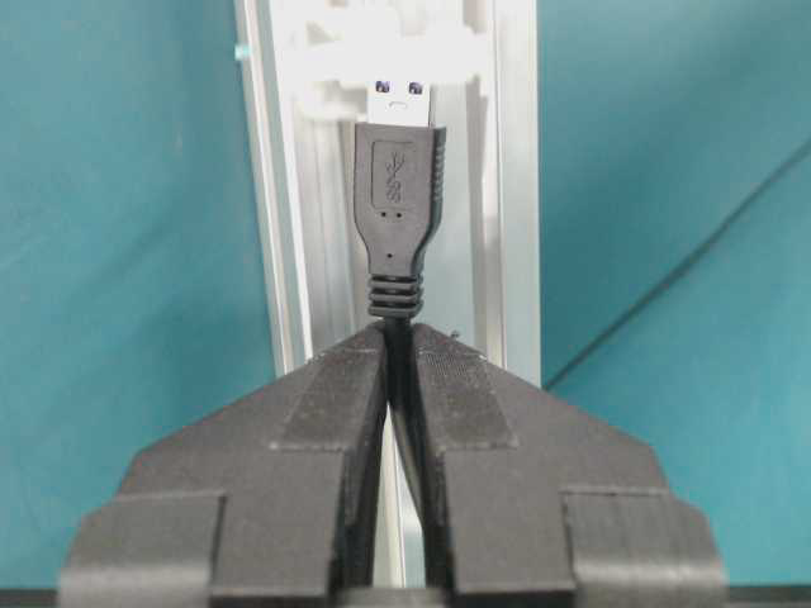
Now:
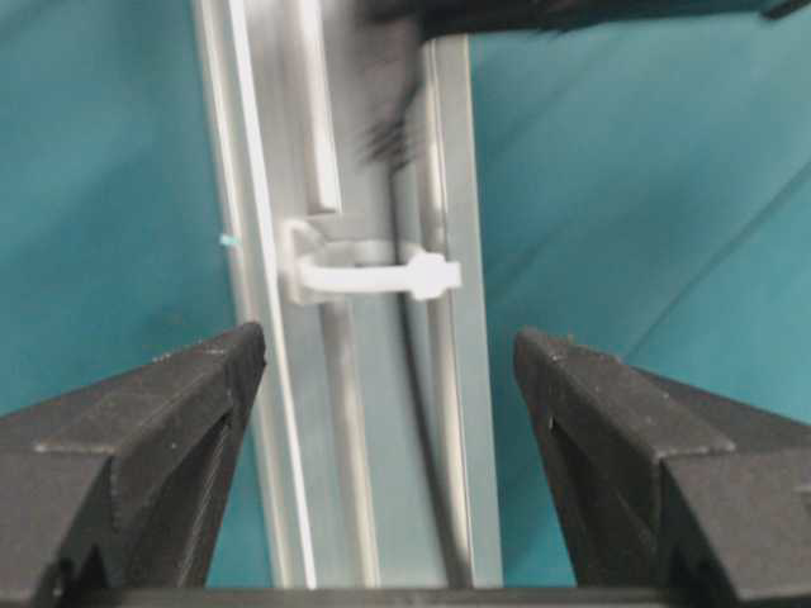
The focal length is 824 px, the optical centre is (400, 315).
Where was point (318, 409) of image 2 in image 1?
[336, 251]
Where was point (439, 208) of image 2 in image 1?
[492, 20]
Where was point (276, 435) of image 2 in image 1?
[288, 279]
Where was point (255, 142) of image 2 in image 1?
out of view
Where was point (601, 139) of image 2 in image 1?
out of view
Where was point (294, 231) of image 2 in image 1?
[310, 23]
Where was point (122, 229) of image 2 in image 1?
[119, 27]
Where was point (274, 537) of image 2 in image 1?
hidden
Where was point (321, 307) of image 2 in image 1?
[342, 126]
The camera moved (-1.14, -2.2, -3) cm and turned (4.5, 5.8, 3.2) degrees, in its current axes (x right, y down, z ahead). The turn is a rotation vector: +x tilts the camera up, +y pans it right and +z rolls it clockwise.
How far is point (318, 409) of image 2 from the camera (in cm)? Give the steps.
In image 1: (336, 251)
Lens distortion: small
With the camera's turn undone = (336, 251) rotated by (-4.5, -5.8, -3.2) degrees = (250, 322)
Parallax in y = 322 − 409 = -87 px
Pixels from centre = 322 − 315 = 7 px
Depth = (focal length × move down − pixels from centre × move ahead) ÷ parallax = (824 × (-2.2) − 7 × (-3)) ÷ (-87) = (-1812.8 − (-21)) ÷ (-87) = -1791.8 ÷ (-87) = 20.6 cm
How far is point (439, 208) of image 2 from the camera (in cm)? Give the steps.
In image 1: (492, 20)
Lens distortion: small
With the camera's turn undone = (492, 20) rotated by (-4.5, -5.8, -3.2) degrees = (393, 90)
Parallax in y = 90 − 208 = -118 px
Pixels from centre = 90 − 315 = -225 px
Depth = (focal length × move down − pixels from centre × move ahead) ÷ parallax = (824 × (-2.2) − (-225) × (-3)) ÷ (-118) = (-1812.8 − 675) ÷ (-118) = -2487.8 ÷ (-118) = 21.1 cm
